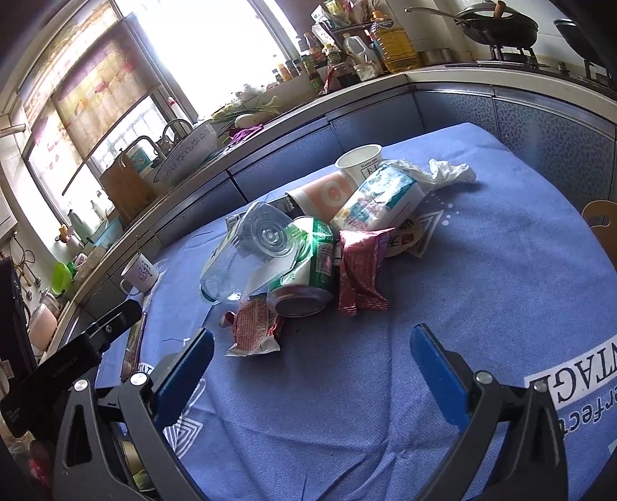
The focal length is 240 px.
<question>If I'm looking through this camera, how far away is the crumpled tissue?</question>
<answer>23.4 cm.</answer>
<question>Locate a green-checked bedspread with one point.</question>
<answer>Not in frame.</answer>
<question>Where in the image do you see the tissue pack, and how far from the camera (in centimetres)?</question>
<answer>(380, 200), 22.9 cm</answer>
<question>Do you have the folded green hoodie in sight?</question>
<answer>No.</answer>
